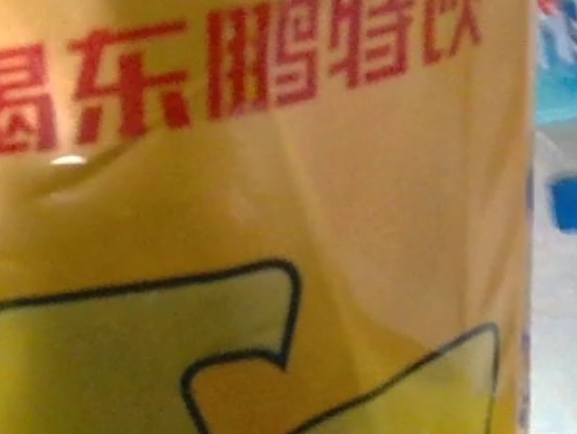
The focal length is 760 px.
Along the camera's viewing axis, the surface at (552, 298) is 36.6 cm out.
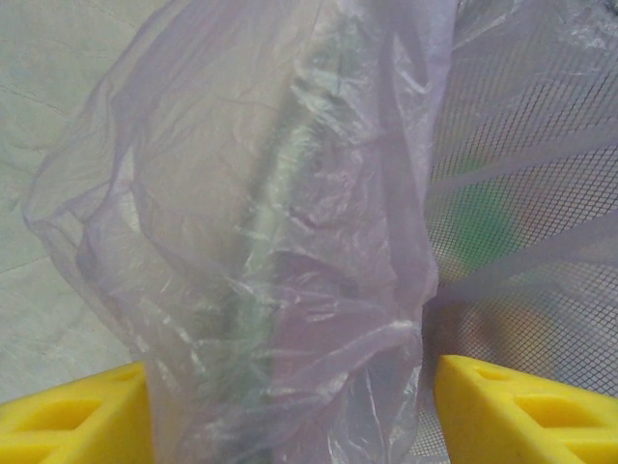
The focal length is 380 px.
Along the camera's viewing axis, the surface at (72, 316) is 28.5 cm out.
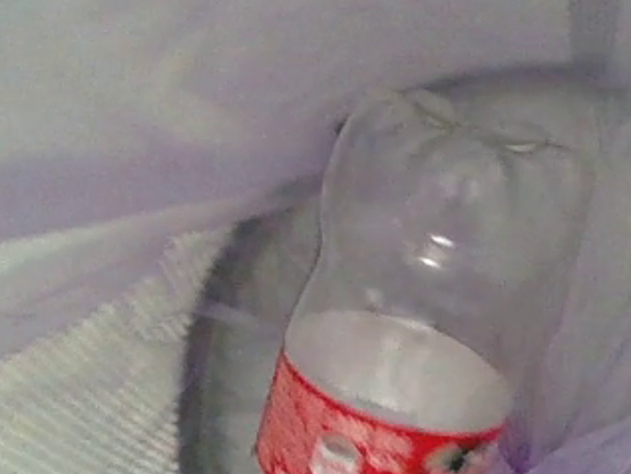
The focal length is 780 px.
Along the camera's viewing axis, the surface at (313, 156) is 24.4 cm out.
